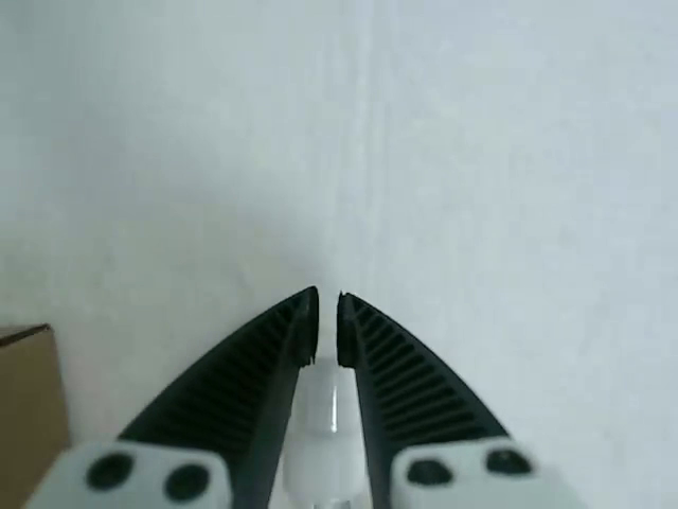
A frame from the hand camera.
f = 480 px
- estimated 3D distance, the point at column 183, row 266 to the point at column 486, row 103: 4.2 inches
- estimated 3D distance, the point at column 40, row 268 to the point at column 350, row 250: 3.7 inches
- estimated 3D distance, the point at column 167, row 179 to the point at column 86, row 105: 1.3 inches
